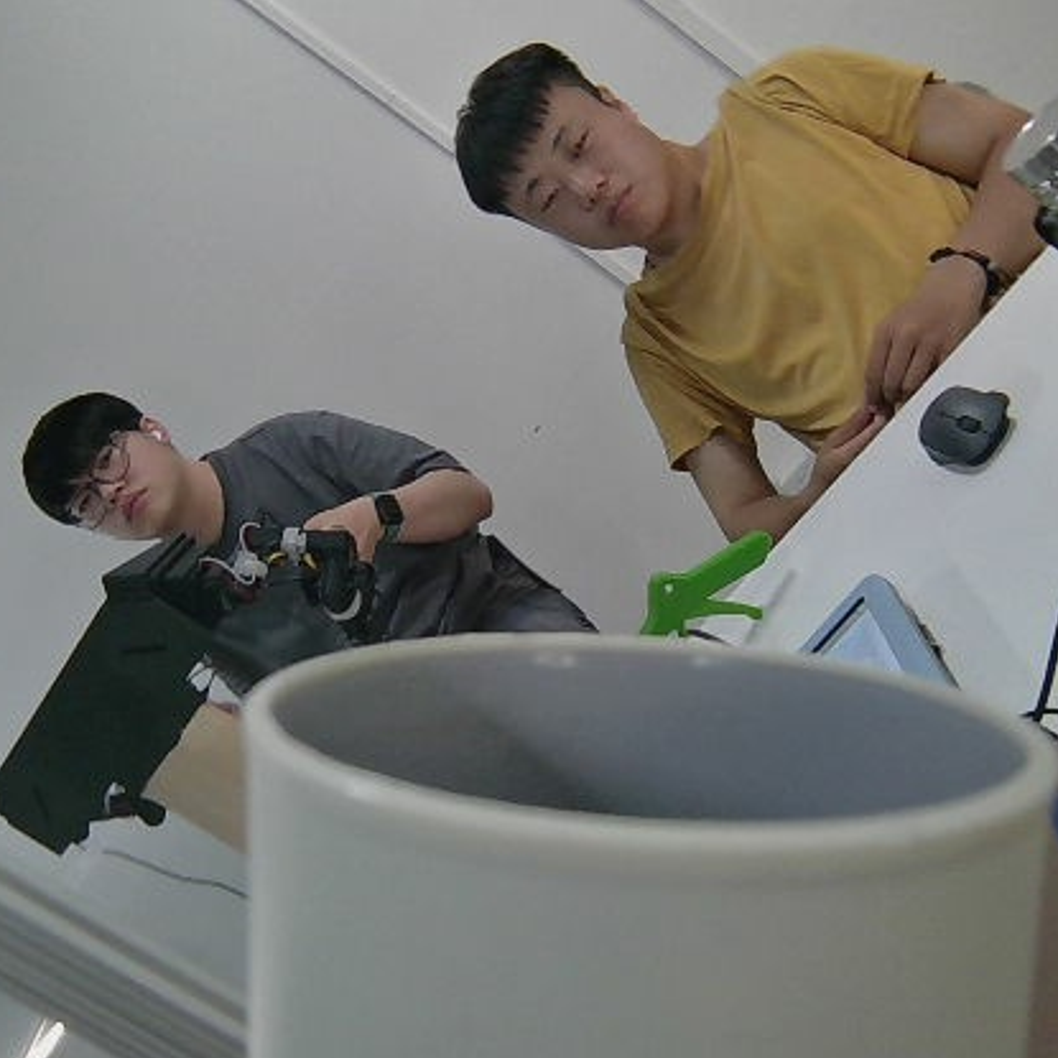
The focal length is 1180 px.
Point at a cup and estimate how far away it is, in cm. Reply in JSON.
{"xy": [618, 906], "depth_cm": 8.7}
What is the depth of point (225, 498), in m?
1.883
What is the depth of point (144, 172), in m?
2.360
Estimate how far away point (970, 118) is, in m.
1.304
